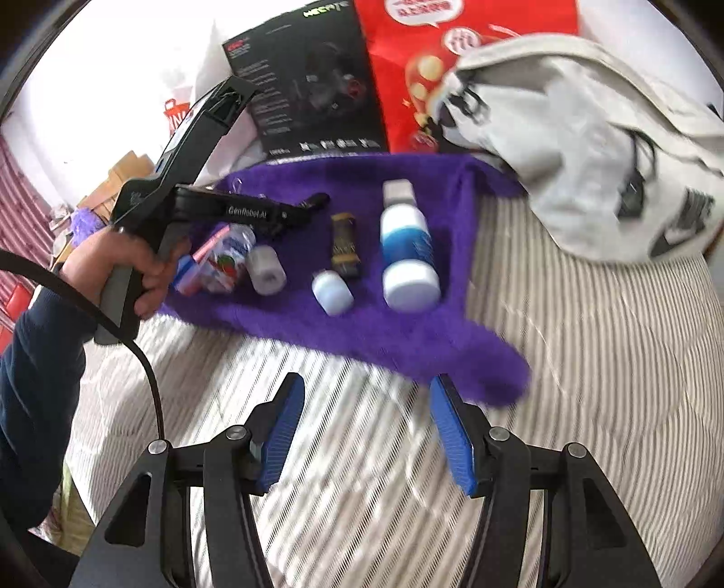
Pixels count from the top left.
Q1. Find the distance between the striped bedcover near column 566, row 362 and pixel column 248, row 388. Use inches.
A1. About 9.0 inches.

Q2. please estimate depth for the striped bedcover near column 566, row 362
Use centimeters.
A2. About 15.1 centimeters.

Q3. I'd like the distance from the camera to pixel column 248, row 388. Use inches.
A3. About 7.5 inches.

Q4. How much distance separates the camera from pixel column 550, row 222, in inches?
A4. About 7.6 inches.

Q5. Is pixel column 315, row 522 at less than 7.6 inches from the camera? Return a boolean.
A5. True

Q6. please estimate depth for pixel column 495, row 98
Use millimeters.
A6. About 153 millimeters.

